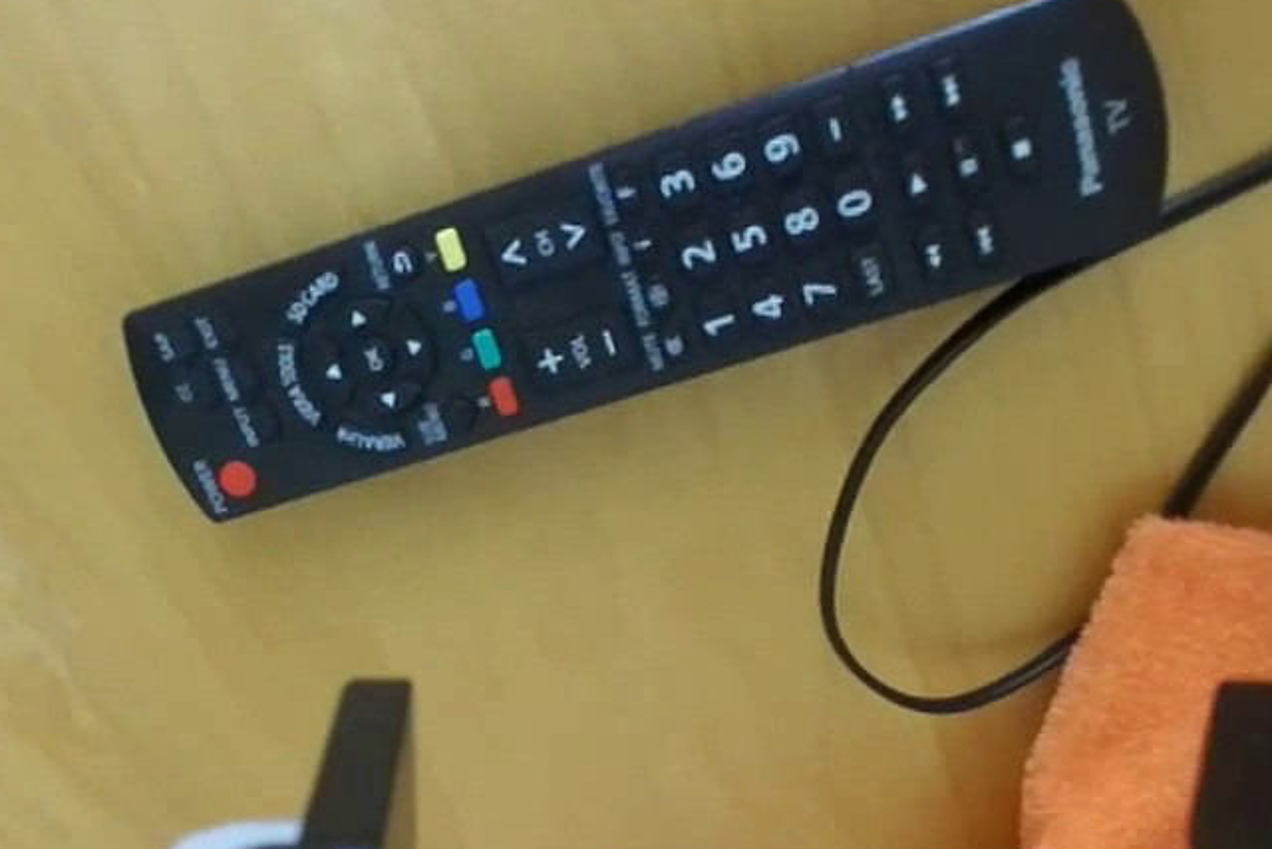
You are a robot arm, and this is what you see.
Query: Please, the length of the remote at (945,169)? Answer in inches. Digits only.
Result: 8.3
